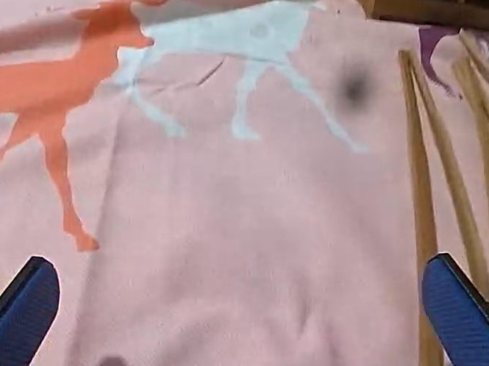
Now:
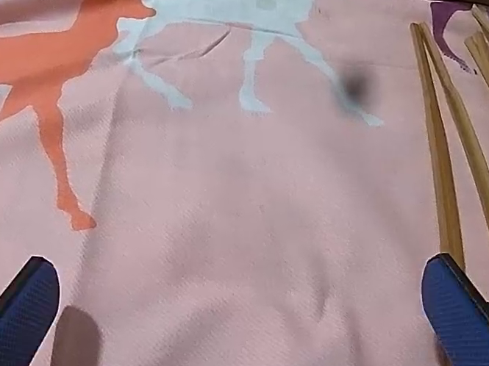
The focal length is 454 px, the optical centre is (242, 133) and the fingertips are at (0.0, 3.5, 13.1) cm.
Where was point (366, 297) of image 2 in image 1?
[346, 312]
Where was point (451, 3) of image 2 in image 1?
[439, 28]
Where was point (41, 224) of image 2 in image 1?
[48, 245]
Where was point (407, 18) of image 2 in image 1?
[395, 44]
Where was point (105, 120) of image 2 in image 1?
[107, 148]
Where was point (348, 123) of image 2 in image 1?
[334, 149]
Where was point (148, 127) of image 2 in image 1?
[146, 155]
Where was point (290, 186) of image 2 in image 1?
[277, 209]
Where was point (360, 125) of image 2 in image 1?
[345, 151]
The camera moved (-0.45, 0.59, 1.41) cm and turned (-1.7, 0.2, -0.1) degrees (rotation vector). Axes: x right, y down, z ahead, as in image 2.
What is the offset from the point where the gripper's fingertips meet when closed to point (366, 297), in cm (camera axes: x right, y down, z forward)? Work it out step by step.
Same point in image 1: (346, 312)
Lens distortion: too large to triangulate
Depth by eye ≈ 13.2 cm
Right of the camera ≈ 3.9 cm
Down from the camera ≈ 5.1 cm
From the fingertips = (right, down, depth) - fingertips = (3.9, 5.1, 13.2) - (0.0, 3.5, 13.1) = (3.9, 1.6, 0.1) cm
Would closing now pinch that exact spot? maybe
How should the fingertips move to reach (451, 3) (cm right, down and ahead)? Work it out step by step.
Same point in image 1: (439, 28)
Lens distortion: too large to triangulate
Depth by eye ≈ 28.4 cm
Right of the camera ≈ 14.7 cm
Down from the camera ≈ -9.2 cm
From the fingertips = (right, down, depth) - fingertips = (14.7, -9.2, 28.4) - (0.0, 3.5, 13.1) = (14.7, -12.7, 15.3) cm
Would closing now pinch that exact spot? no
